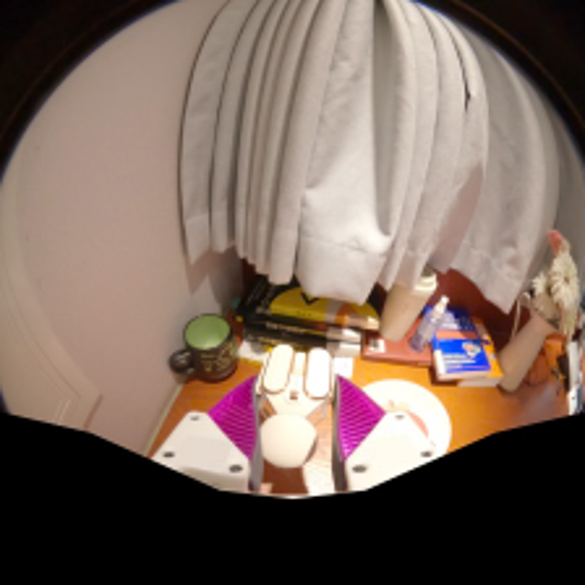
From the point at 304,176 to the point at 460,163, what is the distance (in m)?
0.218

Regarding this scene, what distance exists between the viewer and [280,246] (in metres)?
0.268

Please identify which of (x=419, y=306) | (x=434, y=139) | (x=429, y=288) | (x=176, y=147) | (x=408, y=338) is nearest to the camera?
(x=434, y=139)

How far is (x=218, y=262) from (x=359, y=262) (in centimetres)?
30.0

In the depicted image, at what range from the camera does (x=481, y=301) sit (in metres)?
0.468

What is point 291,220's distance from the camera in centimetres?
25.0

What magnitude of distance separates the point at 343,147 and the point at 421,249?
17.0 centimetres

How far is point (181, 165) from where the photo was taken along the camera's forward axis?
0.245 metres

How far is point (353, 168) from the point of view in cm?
22.8

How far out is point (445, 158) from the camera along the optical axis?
0.648ft

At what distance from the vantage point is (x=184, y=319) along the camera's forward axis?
0.360m

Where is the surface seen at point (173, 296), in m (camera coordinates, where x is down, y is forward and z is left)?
(0.007, 0.319, 0.184)

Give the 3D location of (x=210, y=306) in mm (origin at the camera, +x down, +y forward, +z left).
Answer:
(31, 450, 170)

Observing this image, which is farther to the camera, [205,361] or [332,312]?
[332,312]

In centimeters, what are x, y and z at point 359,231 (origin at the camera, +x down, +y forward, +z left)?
(-6.9, 24.6, -7.5)

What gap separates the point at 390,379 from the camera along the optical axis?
39.8cm

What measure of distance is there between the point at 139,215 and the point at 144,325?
144mm

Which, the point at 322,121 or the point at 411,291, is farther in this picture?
the point at 411,291

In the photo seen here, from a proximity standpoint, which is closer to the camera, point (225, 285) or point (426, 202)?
point (426, 202)

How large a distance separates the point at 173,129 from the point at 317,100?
18.5cm

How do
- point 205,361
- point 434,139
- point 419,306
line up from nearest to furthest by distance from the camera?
1. point 434,139
2. point 205,361
3. point 419,306

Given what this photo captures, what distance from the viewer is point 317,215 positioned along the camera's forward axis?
0.810ft

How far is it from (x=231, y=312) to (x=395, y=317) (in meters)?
0.374
